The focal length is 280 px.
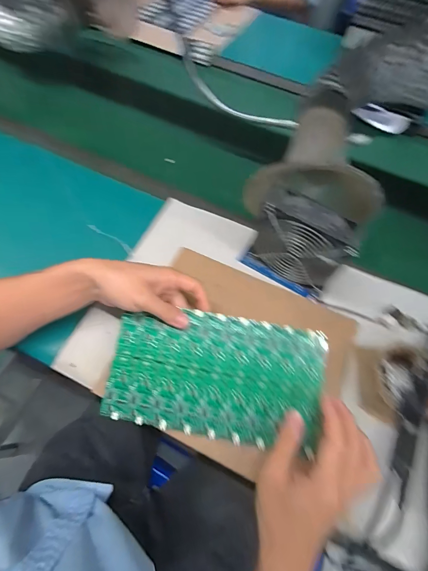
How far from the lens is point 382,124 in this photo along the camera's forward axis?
0.607 m

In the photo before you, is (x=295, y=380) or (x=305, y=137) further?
(x=305, y=137)

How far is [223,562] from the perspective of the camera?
0.418 metres

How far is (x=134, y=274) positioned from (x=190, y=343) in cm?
10.8

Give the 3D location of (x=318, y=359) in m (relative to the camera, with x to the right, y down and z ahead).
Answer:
(0.126, 0.089, 0.336)

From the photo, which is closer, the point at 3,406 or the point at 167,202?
the point at 167,202

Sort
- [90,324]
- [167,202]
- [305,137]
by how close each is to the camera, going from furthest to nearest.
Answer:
[167,202]
[305,137]
[90,324]

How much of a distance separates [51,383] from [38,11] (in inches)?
38.34

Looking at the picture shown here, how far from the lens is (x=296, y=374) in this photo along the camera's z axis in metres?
0.335

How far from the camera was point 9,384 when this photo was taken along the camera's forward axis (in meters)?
0.916

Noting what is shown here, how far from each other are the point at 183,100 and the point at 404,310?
2.036 feet

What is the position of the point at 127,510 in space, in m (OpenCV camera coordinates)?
(-0.134, 0.348, 0.431)

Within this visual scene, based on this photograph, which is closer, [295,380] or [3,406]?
[295,380]

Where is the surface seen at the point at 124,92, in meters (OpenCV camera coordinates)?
(-0.213, -0.462, 0.667)

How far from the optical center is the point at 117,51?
71.2 centimetres

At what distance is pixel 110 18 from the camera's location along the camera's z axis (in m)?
0.697

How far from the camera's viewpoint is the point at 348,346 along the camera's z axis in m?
0.390

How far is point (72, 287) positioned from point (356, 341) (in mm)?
379

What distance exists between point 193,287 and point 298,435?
0.199 metres

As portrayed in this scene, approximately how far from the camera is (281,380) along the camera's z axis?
334 mm

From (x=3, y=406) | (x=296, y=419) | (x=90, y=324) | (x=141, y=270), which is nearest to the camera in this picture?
(x=296, y=419)

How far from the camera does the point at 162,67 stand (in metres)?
0.696

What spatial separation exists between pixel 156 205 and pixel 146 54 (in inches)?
20.26
